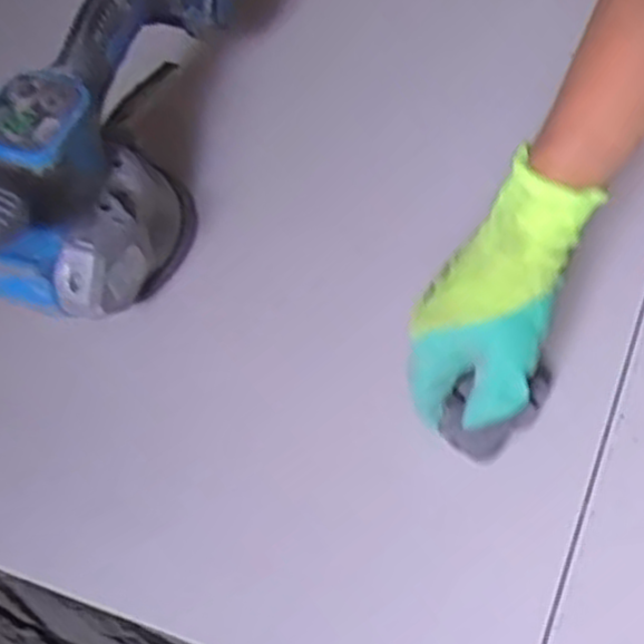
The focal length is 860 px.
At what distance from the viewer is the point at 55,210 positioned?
51.2 cm

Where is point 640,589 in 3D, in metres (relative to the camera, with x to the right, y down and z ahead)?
(0.179, 0.150, 0.451)

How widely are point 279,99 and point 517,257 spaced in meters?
0.339

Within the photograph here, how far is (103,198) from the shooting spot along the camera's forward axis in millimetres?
540

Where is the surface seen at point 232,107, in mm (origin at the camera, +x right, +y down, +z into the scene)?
(-64, -157, 677)

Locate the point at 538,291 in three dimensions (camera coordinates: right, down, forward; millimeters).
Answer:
(113, -15, 439)

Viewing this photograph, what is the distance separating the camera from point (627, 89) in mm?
405

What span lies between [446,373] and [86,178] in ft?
0.777

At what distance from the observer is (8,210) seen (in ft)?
1.586

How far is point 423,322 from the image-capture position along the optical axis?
463 mm

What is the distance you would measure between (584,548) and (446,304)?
0.521 ft

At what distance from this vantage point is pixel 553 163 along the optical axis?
430 mm

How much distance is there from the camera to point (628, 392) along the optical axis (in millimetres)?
512

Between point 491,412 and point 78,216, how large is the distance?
0.866 ft

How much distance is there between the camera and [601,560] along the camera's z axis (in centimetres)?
45.9

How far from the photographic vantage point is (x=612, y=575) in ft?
1.494
